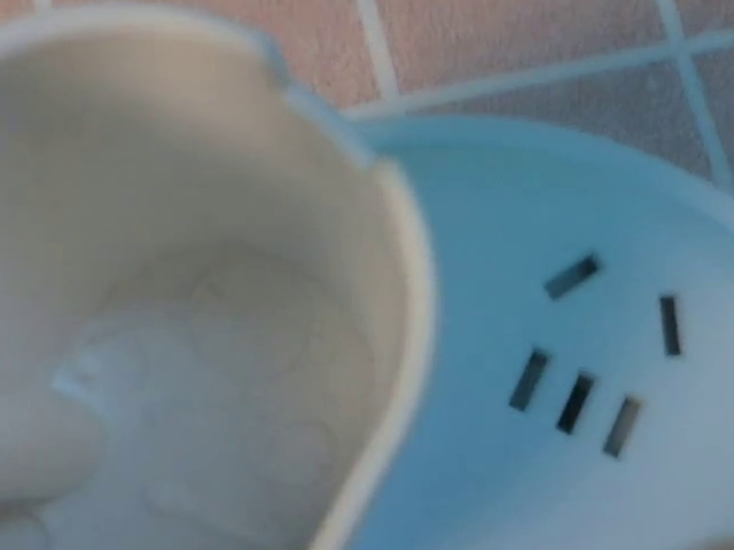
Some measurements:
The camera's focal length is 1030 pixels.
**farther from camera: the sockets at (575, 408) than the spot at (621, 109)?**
No

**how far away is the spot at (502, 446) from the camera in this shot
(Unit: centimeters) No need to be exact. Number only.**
12

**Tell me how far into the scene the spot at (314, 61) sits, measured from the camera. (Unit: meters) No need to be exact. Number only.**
0.15

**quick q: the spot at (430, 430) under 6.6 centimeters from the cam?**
No

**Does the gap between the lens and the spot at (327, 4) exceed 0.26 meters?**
No

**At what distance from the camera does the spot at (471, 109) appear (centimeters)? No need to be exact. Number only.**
15

